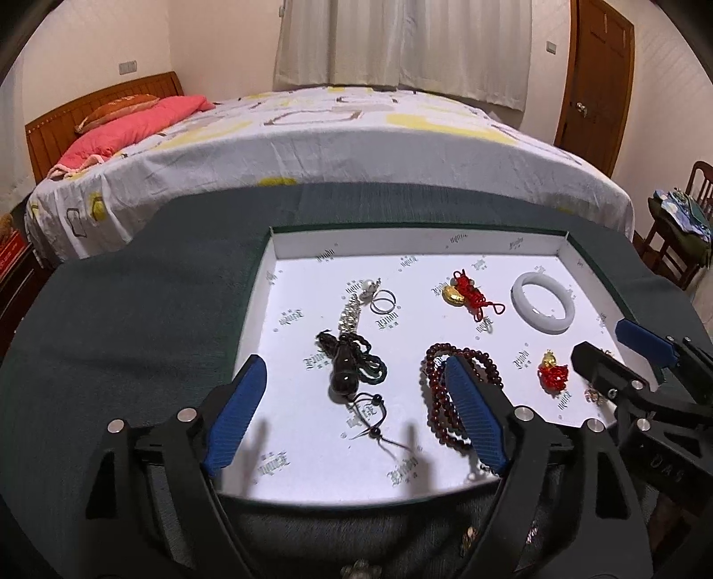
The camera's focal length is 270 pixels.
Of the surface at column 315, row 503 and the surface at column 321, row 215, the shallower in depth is the surface at column 315, row 503.
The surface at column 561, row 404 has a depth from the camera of 6 inches.
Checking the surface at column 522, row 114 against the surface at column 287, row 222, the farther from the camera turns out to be the surface at column 522, row 114.
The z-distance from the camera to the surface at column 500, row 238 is 10 inches.
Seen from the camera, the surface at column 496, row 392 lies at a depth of 3 inches.
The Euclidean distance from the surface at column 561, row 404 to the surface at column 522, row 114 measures 82 inches.
